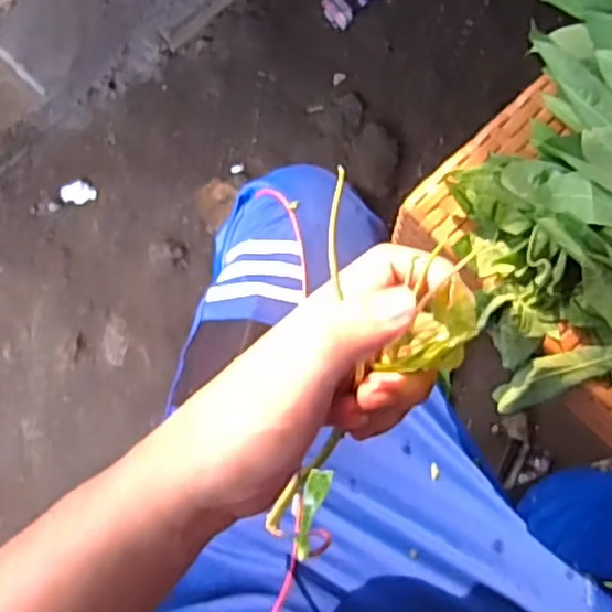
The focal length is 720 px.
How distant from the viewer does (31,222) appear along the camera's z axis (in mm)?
1176

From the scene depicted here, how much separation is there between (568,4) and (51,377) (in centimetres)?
92.3

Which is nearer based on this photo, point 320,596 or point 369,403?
point 369,403

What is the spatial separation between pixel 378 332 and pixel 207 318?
0.313 meters

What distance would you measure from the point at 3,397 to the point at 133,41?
0.608 metres

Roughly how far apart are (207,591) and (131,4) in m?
0.946

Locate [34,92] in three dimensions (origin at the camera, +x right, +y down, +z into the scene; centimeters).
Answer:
(-43.9, -35.0, 112.9)

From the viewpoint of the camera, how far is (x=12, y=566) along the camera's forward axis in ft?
1.097

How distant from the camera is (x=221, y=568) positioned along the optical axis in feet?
1.548

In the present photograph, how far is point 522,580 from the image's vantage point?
49.4cm

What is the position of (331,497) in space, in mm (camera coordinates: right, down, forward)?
(16, 121, 489)

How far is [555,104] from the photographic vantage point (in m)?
0.428

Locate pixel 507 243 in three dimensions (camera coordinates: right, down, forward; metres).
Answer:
(0.115, -0.038, 0.413)

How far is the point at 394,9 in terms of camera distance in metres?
1.237

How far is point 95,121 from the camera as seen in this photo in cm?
118.5

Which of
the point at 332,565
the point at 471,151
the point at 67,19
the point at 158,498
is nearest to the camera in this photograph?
the point at 158,498

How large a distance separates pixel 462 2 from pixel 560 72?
93.2cm

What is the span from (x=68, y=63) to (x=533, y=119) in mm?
894

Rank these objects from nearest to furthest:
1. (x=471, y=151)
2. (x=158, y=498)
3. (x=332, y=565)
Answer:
(x=158, y=498), (x=471, y=151), (x=332, y=565)

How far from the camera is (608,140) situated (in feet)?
1.311

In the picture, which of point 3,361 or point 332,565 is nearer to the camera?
point 332,565

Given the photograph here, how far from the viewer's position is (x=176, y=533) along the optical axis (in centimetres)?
31.7
